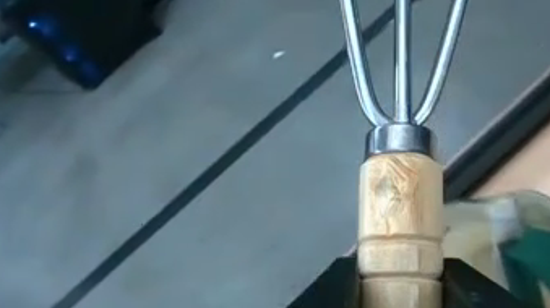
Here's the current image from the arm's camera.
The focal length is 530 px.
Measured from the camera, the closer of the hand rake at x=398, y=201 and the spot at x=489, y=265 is the hand rake at x=398, y=201.
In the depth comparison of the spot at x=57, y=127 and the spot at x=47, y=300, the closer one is the spot at x=47, y=300.
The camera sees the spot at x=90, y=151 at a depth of 2.29m.
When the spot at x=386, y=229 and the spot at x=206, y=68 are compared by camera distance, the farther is the spot at x=206, y=68.
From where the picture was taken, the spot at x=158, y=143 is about 2.10m away.
